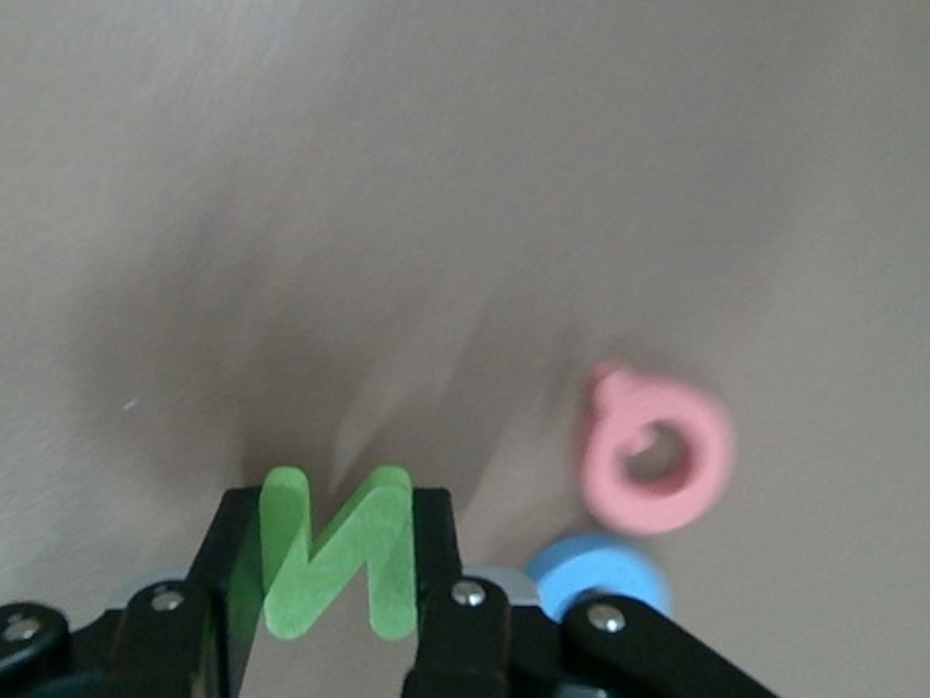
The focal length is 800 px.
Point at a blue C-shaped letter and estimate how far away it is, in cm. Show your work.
Location: (599, 578)
Edge pixels: (531, 579), (662, 574)
Apparent size = √((662 − 531)² + (579 − 574)²) = 131 px
Actual size ≈ 3.0 cm
Depth = focal length × actual size ÷ apparent size = 800 × 3.0 ÷ 131 = 18.3 cm
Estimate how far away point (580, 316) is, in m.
0.172
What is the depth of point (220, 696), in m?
0.123
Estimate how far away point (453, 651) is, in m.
0.099
